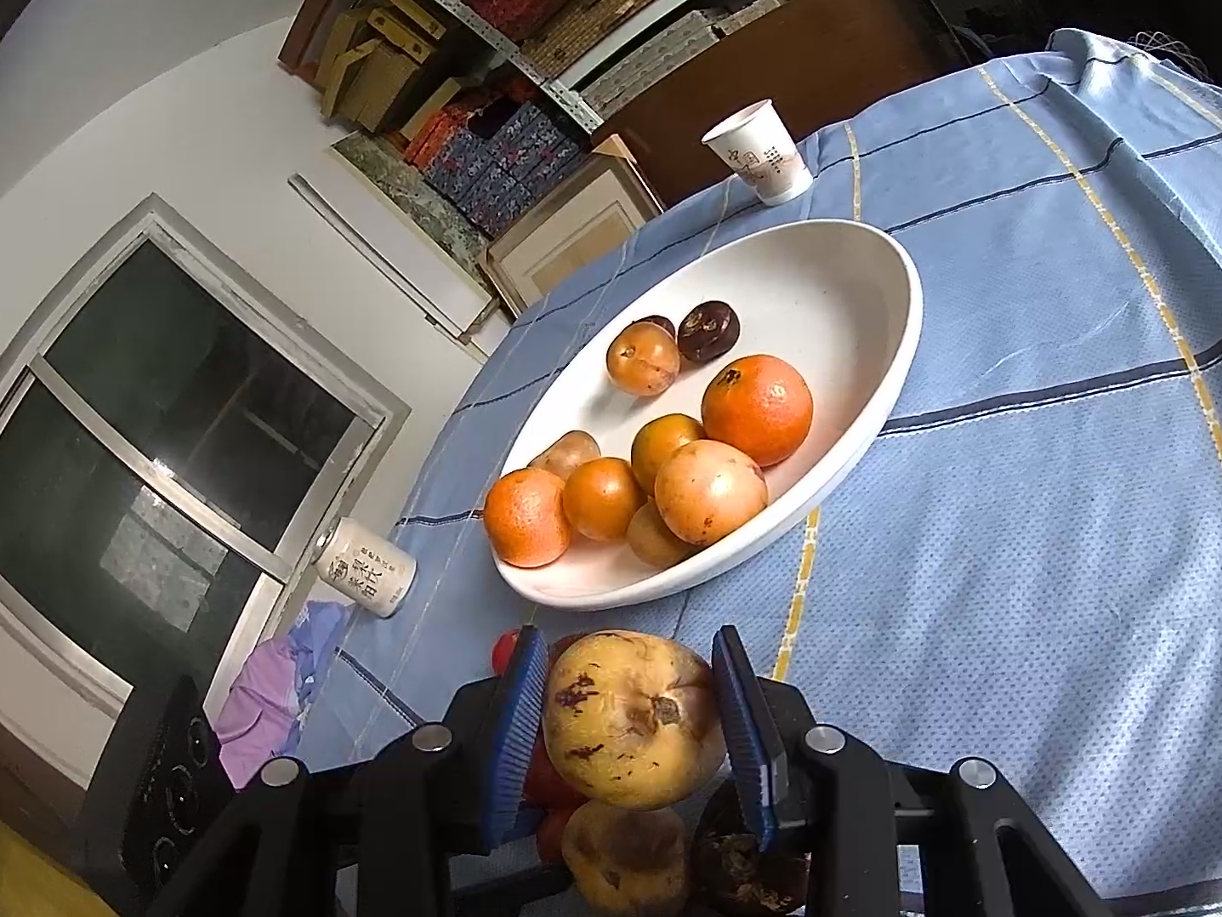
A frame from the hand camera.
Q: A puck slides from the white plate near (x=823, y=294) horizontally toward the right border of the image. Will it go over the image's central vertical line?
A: no
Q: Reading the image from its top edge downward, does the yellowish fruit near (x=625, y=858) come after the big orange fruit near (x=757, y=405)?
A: yes
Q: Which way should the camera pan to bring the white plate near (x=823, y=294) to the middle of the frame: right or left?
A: right
